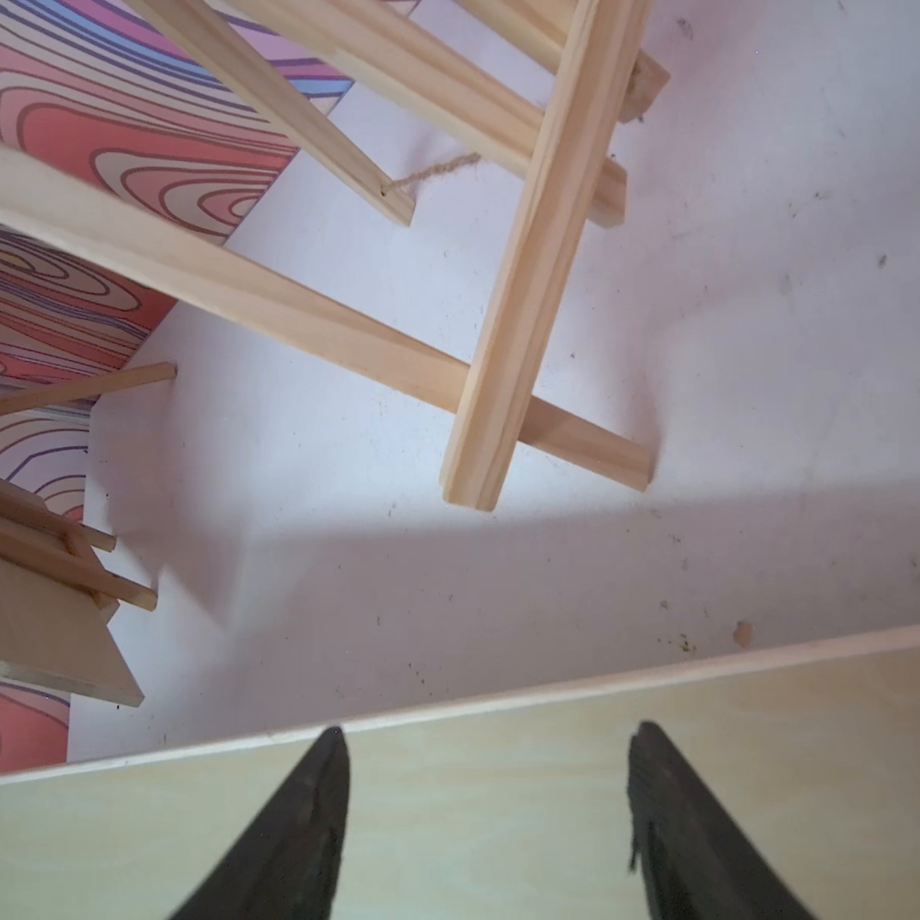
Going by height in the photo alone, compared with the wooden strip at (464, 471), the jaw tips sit lower.
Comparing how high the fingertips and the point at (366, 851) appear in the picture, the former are higher.
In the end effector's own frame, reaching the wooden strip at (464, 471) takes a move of 0.009 metres to the left, 0.019 metres up and 0.069 metres forward.
